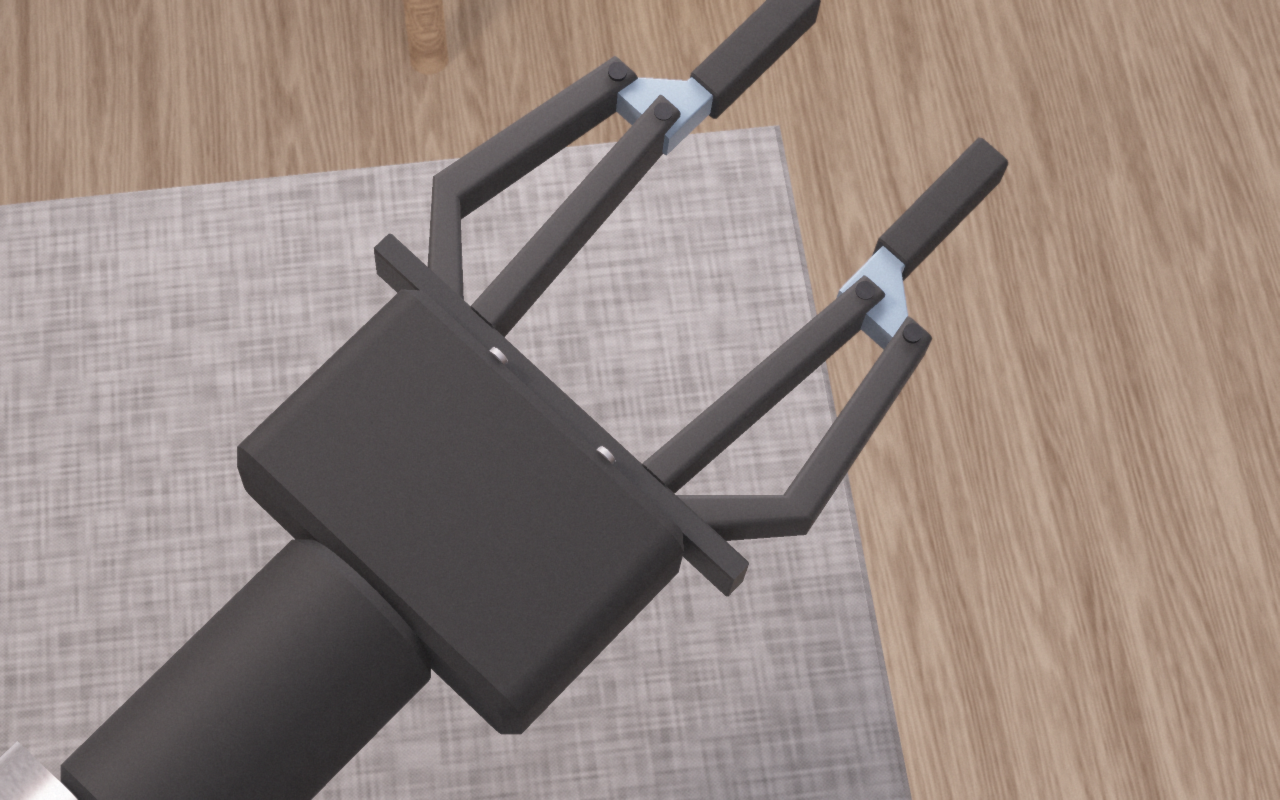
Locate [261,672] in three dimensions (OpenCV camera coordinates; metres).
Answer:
(-0.082, 0.059, 0.599)

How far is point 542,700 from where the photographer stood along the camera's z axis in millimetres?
617

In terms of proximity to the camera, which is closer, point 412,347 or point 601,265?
point 412,347

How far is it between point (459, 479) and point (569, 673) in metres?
0.050

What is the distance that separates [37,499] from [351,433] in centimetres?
17.9

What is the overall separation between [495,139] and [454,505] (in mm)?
93

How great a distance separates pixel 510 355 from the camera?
63.8 centimetres

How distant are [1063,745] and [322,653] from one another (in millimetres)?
1175

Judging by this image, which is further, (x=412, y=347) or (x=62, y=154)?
(x=62, y=154)

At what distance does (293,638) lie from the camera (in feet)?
1.975

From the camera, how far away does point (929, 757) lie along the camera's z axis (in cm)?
171.3

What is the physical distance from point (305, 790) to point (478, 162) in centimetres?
15.3

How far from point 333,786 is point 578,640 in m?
0.135

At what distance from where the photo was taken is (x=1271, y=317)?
189.3cm

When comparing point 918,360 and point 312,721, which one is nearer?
point 312,721

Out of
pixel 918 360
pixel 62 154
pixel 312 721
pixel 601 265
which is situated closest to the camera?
pixel 312 721

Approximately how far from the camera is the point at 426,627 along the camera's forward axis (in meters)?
0.612

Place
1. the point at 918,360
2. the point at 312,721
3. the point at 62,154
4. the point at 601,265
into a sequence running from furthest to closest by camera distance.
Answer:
the point at 62,154
the point at 601,265
the point at 918,360
the point at 312,721

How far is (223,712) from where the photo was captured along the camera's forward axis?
59.6 cm

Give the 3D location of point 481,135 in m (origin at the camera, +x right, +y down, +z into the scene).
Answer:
(-0.114, -0.190, 1.984)

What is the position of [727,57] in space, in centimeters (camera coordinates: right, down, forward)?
(2.1, -8.2, 66.5)

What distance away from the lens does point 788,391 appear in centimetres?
65.3

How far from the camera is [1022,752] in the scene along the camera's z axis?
1.715 metres
